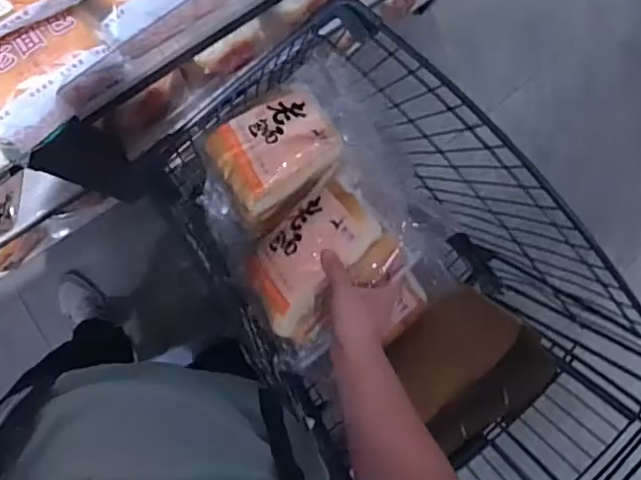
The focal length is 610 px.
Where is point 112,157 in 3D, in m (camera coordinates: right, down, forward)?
(-0.317, -0.127, 0.883)

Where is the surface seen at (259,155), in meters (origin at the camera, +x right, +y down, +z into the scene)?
(-0.083, -0.115, 0.826)

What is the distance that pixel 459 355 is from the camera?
85.3 cm

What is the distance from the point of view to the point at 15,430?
0.39m

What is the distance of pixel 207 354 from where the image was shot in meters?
1.44

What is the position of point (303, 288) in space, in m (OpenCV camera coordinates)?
(-0.020, 0.058, 0.733)

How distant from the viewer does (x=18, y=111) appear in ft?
1.56

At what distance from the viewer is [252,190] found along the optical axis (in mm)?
823

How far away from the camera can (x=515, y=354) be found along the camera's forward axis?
0.84 meters

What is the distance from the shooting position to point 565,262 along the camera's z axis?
815mm

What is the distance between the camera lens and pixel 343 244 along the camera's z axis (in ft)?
2.33

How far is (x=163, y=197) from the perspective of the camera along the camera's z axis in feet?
2.31
